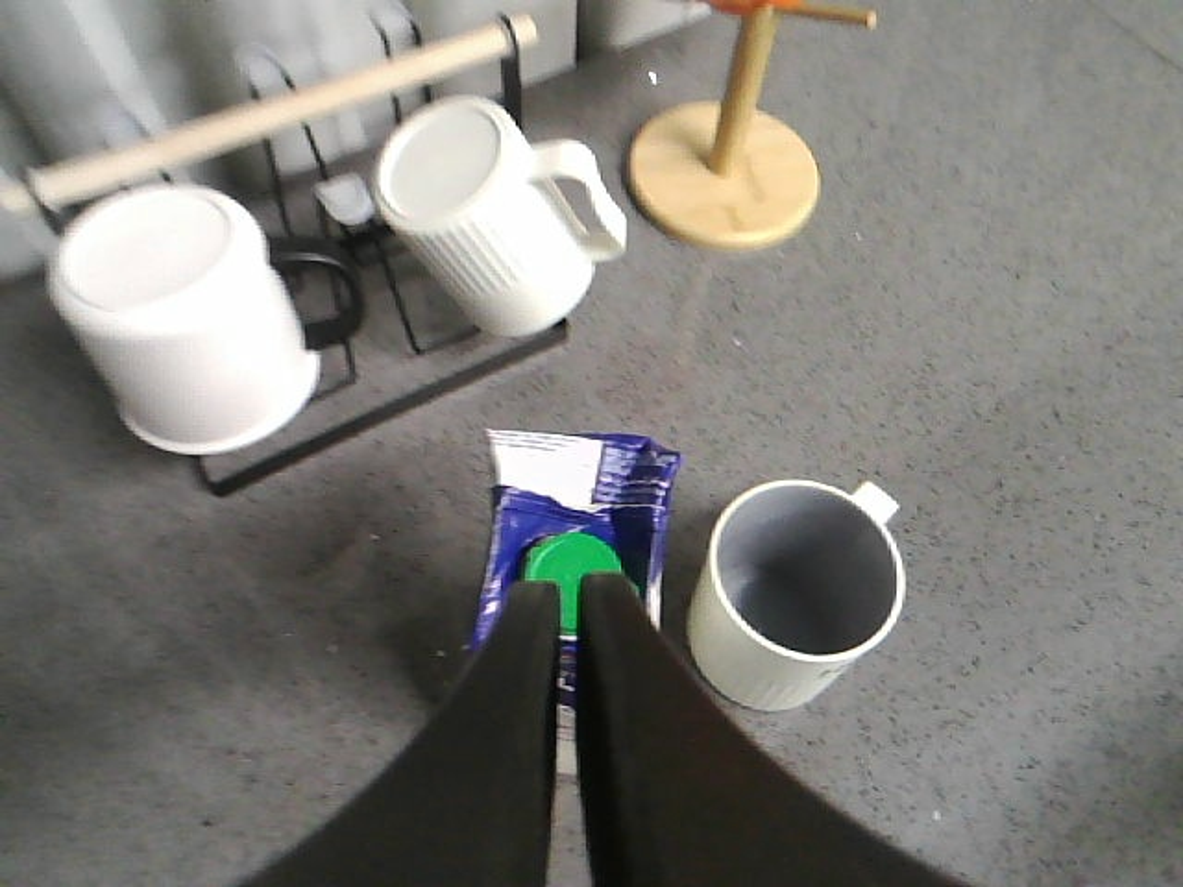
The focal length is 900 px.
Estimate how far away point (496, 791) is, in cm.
6.8
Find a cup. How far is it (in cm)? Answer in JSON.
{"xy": [799, 592], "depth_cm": 47.1}
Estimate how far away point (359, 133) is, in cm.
59.2
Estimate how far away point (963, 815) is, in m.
0.429
